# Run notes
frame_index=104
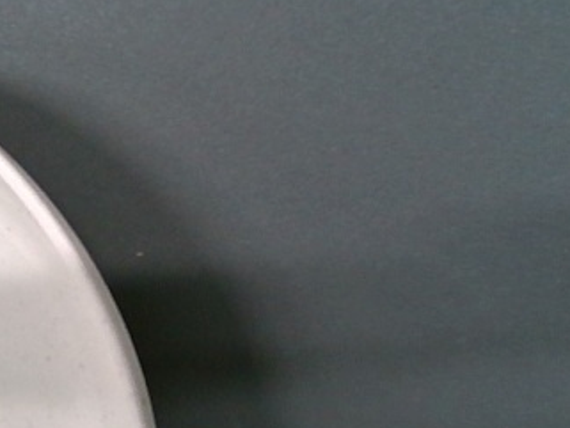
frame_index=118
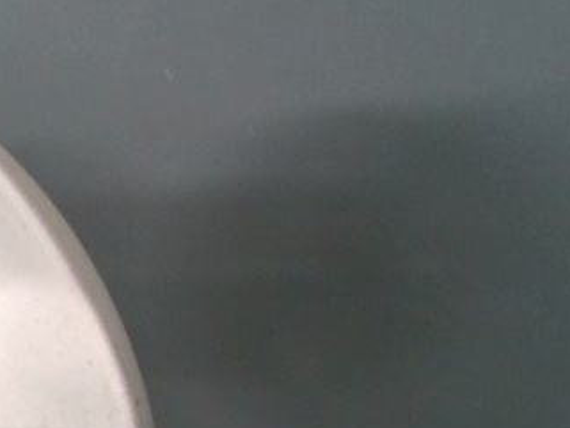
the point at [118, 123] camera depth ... 374 mm
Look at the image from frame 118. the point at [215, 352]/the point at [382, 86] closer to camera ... the point at [382, 86]
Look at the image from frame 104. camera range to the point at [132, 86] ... 157 mm
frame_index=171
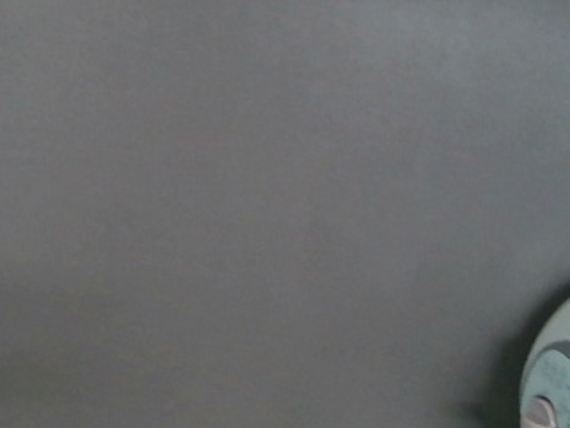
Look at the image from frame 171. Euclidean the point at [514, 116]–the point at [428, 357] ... 223 mm
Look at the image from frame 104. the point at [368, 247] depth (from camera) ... 159 mm
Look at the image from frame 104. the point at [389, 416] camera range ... 166 mm
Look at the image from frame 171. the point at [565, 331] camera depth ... 597 mm
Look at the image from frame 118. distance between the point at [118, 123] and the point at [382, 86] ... 142 mm
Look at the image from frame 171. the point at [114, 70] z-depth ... 572 mm
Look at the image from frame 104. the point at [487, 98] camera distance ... 150 mm
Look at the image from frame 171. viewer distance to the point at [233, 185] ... 598 mm
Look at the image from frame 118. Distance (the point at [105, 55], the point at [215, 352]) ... 181 mm
